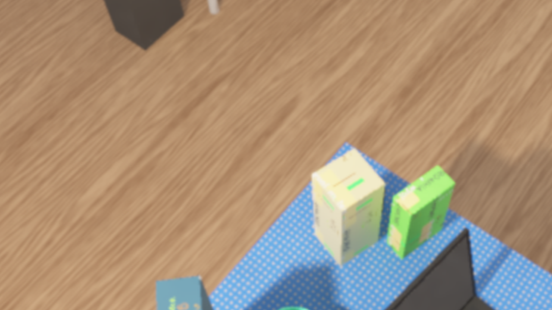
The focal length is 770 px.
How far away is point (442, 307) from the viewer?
116.8 cm

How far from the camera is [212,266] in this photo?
2042 mm

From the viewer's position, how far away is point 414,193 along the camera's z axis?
1.17 m

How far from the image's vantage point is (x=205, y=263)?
204.8 cm

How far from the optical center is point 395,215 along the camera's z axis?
1.20 meters

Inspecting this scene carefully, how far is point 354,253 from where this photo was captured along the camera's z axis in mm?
1285
